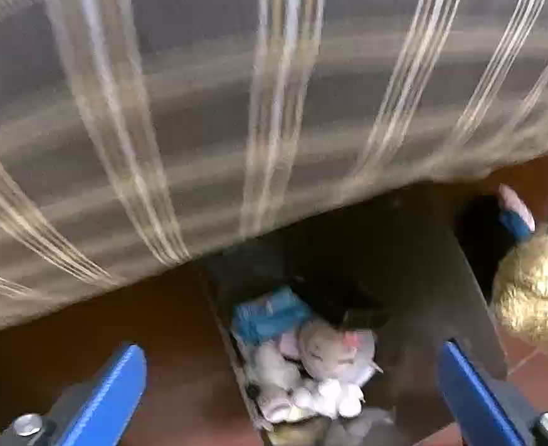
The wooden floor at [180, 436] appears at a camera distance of 16 in.
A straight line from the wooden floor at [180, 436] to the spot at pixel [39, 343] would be 8 in long.
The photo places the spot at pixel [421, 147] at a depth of 6 in.
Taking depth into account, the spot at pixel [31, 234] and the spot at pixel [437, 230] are 17 in apart.
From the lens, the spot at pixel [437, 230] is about 17 in away.
